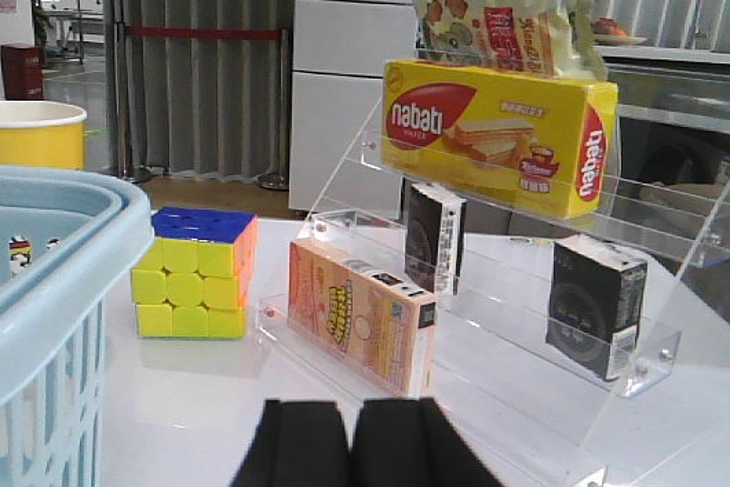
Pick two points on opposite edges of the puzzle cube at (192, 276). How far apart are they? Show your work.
Physical span: about 11.9 cm
Endpoints: (190, 336), (196, 208)
Span in the image = sqrt((196 - 190)^2 + (336 - 208)^2) = 128 px
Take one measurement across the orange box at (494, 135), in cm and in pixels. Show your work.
Physical span: about 8.8 cm
Endpoints: (488, 194), (502, 74)
Span in the image = sqrt((502 - 488)^2 + (194 - 74)^2) = 121 px
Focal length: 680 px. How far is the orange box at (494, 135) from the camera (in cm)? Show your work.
Distance = focal length * physical span / span in the image = 680 * 8.8 / 121 = 49.5 cm
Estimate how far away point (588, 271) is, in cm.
39.1
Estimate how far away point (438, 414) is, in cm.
11.0
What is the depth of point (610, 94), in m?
0.454
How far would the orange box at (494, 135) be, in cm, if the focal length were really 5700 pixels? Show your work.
Distance = focal length * physical span / span in the image = 5700 * 8.8 / 121 = 414.5 cm
